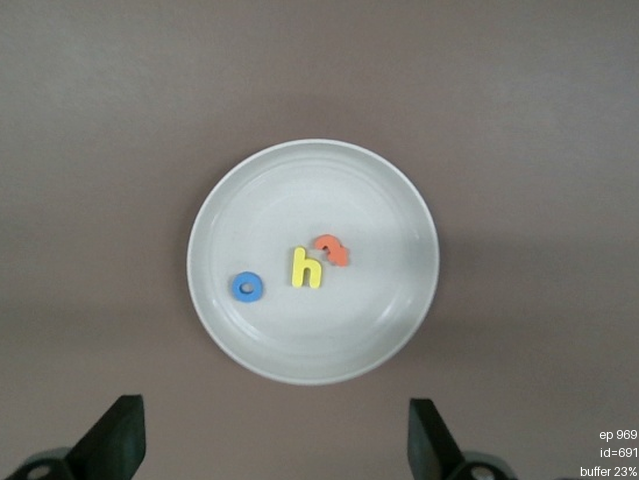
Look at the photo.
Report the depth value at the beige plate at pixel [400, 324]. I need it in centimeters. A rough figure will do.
The beige plate at pixel [400, 324] sits about 38 cm away.

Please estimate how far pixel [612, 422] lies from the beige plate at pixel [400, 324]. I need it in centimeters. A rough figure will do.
About 25 cm, straight-line.

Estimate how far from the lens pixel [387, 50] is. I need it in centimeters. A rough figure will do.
Somewhere near 35 cm.

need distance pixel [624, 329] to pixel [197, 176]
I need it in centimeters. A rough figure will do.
It comes to 41 cm.

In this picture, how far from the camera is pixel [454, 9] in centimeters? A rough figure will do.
Somewhere near 35 cm.

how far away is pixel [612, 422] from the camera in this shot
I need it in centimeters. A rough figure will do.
Close to 44 cm.

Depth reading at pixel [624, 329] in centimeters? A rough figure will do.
42 cm.

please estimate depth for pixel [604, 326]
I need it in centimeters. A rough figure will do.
41 cm from the camera.

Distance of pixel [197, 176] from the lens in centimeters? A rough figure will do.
36 cm from the camera.

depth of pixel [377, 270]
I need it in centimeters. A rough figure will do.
Its depth is about 38 cm.

